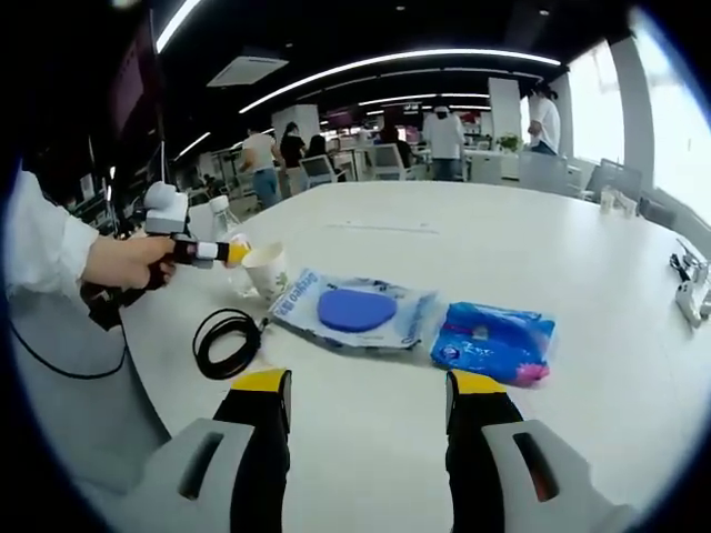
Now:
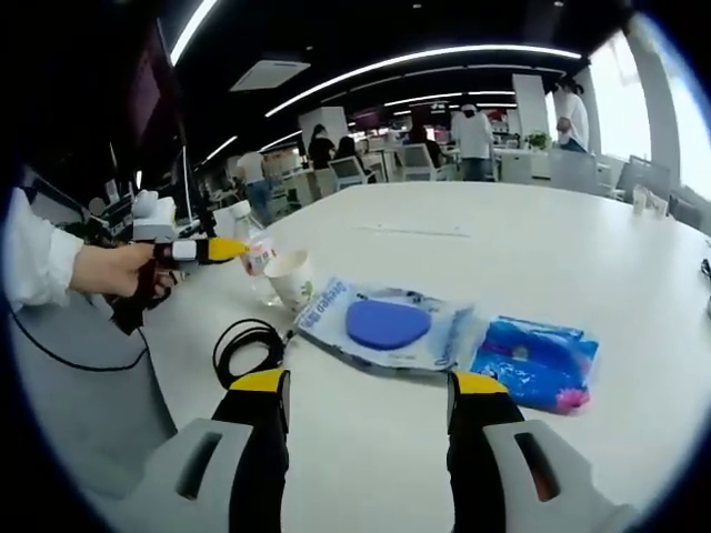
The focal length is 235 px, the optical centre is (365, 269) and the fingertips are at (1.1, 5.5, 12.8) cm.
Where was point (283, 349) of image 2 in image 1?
[259, 335]
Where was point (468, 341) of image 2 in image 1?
[431, 322]
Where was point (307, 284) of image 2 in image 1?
[281, 275]
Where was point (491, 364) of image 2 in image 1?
[453, 343]
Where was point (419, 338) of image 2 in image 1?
[386, 321]
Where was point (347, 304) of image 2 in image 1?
[318, 293]
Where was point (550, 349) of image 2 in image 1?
[510, 329]
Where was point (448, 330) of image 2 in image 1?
[412, 314]
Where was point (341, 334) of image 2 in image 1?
[313, 320]
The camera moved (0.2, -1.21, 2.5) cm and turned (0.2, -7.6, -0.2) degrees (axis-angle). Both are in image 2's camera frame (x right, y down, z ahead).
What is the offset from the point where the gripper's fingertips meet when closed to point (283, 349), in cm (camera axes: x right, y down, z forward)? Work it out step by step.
Same point in image 1: (259, 335)
Lens distortion: small
Corrected for the turn = (259, 335) rotated by (-0.2, 7.6, 0.2) degrees = (294, 332)
Parallax in y = 332 - 349 = -17 px
Pixels from centre = 332 - 269 = 63 px
Depth = (focal length * move down - pixels from centre * move ahead) / parallax = (235 * (-1.21) - 63 * 2.5) / (-17) = (-284.35 - 157.5) / (-17) = -441.85 / (-17) = 26.0 cm
Right of the camera ~ -10.0 cm
Down from the camera ~ 9.6 cm
Offset = (right, down, depth) - fingertips = (-10.0, 9.6, 26.0) - (1.1, 5.5, 12.8) = (-11.1, 4.1, 13.2) cm
Would closing now pinch that exact spot? no
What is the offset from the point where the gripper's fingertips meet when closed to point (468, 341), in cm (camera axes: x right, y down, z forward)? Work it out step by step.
Same point in image 1: (431, 322)
Lens distortion: too large to triangulate
Depth by eye ~ 20.3 cm
Right of the camera ~ 9.8 cm
Down from the camera ~ 6.9 cm
Offset = (right, down, depth) - fingertips = (9.8, 6.9, 20.3) - (1.1, 5.5, 12.8) = (8.7, 1.4, 7.5) cm
Would closing now pinch that exact spot? no
